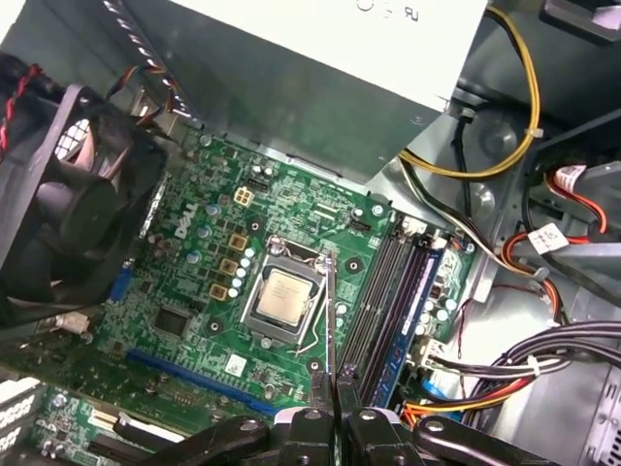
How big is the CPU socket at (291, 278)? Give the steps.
Real span ≈ 6.7 cm
Opposite edges: (271, 338), (303, 246)
Span in pixels = √((303 - 271)² + (338 - 246)²) = 97 px
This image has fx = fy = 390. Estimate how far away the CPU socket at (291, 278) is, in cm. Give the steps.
Depth = focal length · real span / span in pixels = 390 · 6.7 / 97 = 26.9 cm
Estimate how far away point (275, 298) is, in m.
0.27
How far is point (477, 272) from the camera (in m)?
0.29
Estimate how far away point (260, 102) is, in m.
0.20
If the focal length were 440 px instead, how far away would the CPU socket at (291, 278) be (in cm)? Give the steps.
Depth = focal length · real span / span in pixels = 440 · 6.7 / 97 = 30.4 cm
